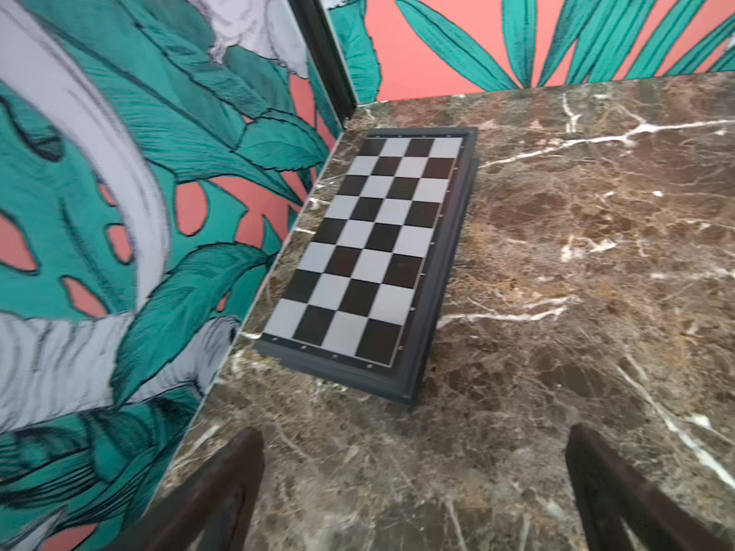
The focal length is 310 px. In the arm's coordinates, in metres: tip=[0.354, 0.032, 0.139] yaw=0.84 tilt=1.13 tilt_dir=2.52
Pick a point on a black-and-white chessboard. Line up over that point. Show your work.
Black-and-white chessboard: pixel (351, 324)
Going straight down, the gripper lands at: (453, 481)
Offset right in the picture ~ -0.063 m
Offset up in the picture ~ 0.090 m
Picture right, in the arm's axes = (cos(yaw), sin(yaw)) = (cos(0.84), sin(0.84)) = (0.667, 0.745)
Picture up, in the arm's axes = (-sin(yaw), cos(yaw)) = (-0.745, 0.667)
Move = offset right * picture right + offset up * picture up = -0.063 * (0.667, 0.745) + 0.090 * (-0.745, 0.667) = (-0.109, 0.013) m
Goal = tip + move = (0.354, 0.032) + (-0.109, 0.013) = (0.245, 0.045) m
Length of the move = sqrt((-0.109)**2 + 0.013**2) = 0.110 m
Lined up already (within 0.02 m)? 0.110 >= 0.02, so no
